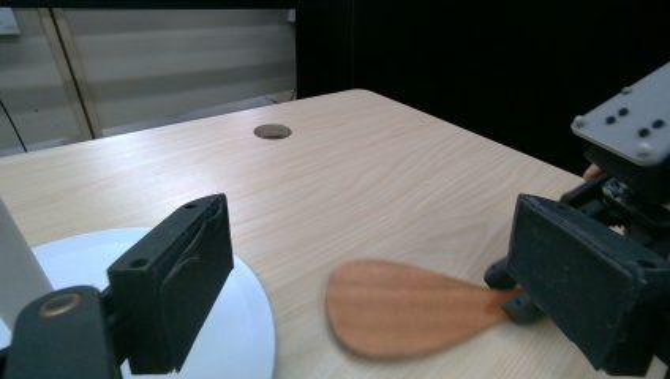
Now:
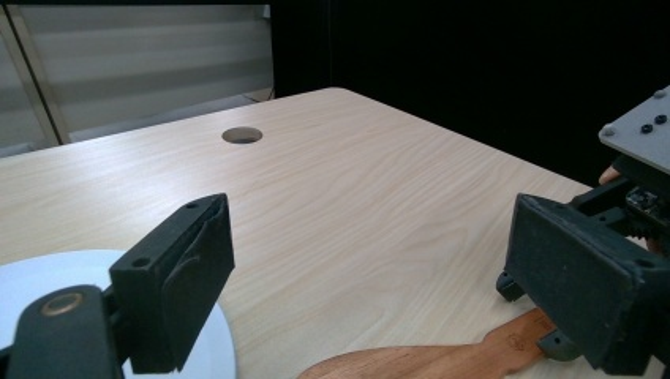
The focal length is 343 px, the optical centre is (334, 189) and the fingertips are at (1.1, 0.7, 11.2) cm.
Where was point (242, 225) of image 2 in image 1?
[273, 212]
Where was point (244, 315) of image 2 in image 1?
[280, 290]
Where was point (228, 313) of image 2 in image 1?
[266, 288]
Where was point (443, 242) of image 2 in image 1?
[464, 235]
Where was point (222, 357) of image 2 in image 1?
[262, 324]
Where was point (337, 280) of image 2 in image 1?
[364, 264]
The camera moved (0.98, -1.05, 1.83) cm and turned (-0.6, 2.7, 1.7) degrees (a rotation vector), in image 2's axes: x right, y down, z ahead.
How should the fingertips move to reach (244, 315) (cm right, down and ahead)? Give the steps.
Match in image 1: (280, 290)
Lens distortion: small
With the camera's turn undone = (280, 290) rotated by (0.6, -2.7, -1.7) degrees = (266, 289)
Shift in y = 289 - 315 = -26 px
Pixels from centre = 289 - 189 = 100 px
Depth = (focal length * move down - pixels from centre * move ahead) / shift = (343 * (-1.05) - 100 * 1.83) / (-26) = (-360.15 - 183) / (-26) = -543.15 / (-26) = 20.9 cm
Right of the camera = (x - centre x) * depth / focal length = (244 - 334) * 20.9 / 343 = -5.5 cm
Down from the camera = (y - centre y) * depth / focal length = (315 - 189) * 20.9 / 343 = 7.7 cm
Offset = (right, down, depth) - fingertips = (-5.5, 7.7, 20.9) - (1.1, 0.7, 11.2) = (-6.6, 7.0, 9.7) cm
Between the fingers? no
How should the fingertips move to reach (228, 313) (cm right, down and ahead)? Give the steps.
Match in image 1: (266, 288)
Lens distortion: small
With the camera's turn undone = (266, 288) rotated by (0.6, -2.7, -1.7) degrees = (252, 287)
Shift in y = 287 - 313 = -26 px
Pixels from centre = 287 - 189 = 98 px
Depth = (focal length * move down - pixels from centre * move ahead) / shift = (343 * (-1.05) - 98 * 1.83) / (-26) = (-360.15 - 179.34) / (-26) = -539.49 / (-26) = 20.7 cm
Right of the camera = (x - centre x) * depth / focal length = (228 - 334) * 20.7 / 343 = -6.4 cm
Down from the camera = (y - centre y) * depth / focal length = (313 - 189) * 20.7 / 343 = 7.5 cm
Offset = (right, down, depth) - fingertips = (-6.4, 7.5, 20.7) - (1.1, 0.7, 11.2) = (-7.5, 6.8, 9.5) cm
Between the fingers? no
